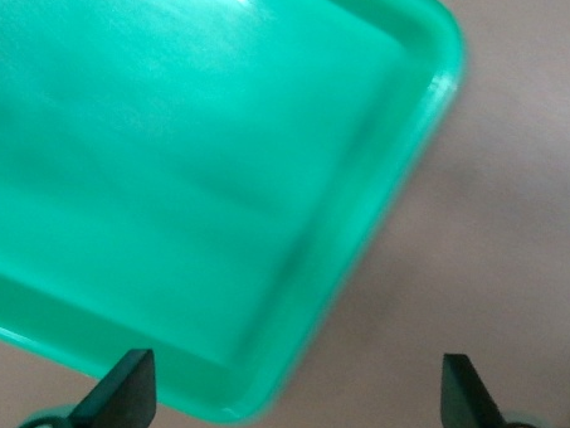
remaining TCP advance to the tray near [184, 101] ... 9 centimeters.
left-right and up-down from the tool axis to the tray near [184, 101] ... 6 centimeters left, 10 centimeters up.
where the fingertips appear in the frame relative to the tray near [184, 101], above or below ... Below.
